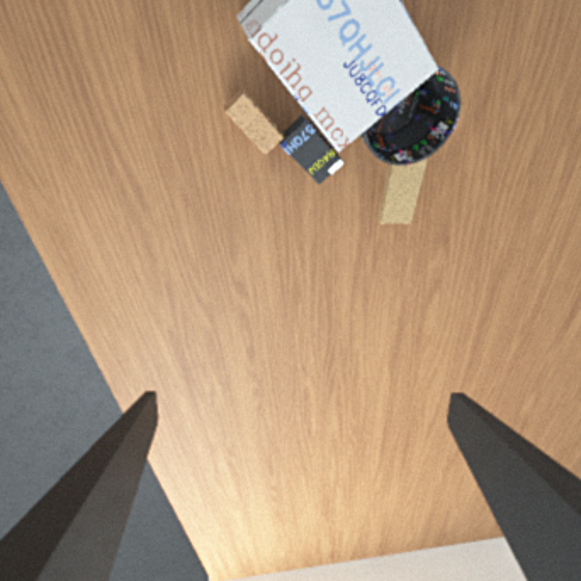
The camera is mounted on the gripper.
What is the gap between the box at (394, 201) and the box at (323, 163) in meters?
0.05

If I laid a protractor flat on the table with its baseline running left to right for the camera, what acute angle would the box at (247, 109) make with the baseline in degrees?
51

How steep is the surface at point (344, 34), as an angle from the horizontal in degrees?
0

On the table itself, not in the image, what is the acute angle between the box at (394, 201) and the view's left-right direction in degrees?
87

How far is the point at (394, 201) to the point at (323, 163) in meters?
0.09

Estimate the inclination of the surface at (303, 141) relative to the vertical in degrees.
90

